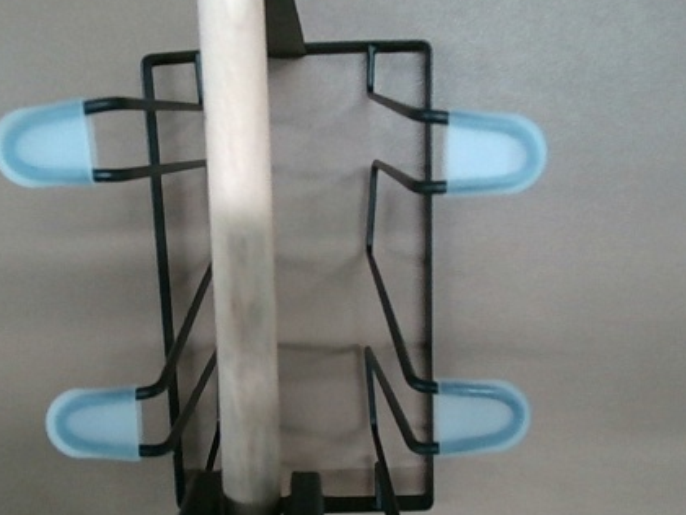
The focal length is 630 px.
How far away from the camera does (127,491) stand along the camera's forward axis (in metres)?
0.329

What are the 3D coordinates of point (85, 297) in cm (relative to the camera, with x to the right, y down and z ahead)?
(-13.0, 2.0, 31.1)

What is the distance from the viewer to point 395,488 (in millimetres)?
328

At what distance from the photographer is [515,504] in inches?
13.03

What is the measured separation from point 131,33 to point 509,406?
23.8cm

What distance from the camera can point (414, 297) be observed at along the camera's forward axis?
1.024ft

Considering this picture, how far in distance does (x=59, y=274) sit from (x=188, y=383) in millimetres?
85

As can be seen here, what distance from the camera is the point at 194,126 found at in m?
0.297

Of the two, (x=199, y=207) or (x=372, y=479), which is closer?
(x=199, y=207)

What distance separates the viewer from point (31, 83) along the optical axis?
0.293 metres

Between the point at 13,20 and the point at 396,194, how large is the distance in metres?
0.199

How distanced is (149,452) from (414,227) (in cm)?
17.6

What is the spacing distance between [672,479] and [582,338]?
0.090m

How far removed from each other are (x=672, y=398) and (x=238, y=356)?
0.892 ft

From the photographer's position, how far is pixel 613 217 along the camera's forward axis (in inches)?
12.09

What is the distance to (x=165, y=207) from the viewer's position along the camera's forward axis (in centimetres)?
30.3

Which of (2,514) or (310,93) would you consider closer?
(310,93)

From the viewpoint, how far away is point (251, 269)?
0.414ft

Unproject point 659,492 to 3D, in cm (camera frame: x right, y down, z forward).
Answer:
(16.1, 12.0, 33.1)

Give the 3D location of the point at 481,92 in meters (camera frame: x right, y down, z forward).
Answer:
(0.063, -0.076, 0.297)
